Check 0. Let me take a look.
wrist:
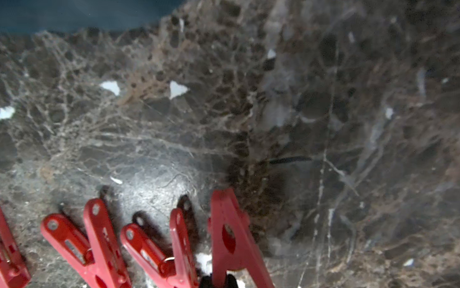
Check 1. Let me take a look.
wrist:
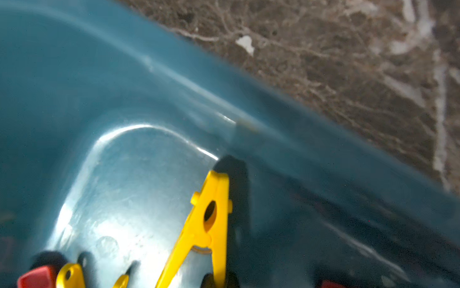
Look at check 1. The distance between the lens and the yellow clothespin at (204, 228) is 8.2 cm.
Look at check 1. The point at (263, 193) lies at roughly 9.4 cm from the camera.
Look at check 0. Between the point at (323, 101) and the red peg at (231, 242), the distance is 6.3 cm.
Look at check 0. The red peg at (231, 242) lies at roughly 8.2 cm from the camera.
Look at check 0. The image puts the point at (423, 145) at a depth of 9.0 cm.
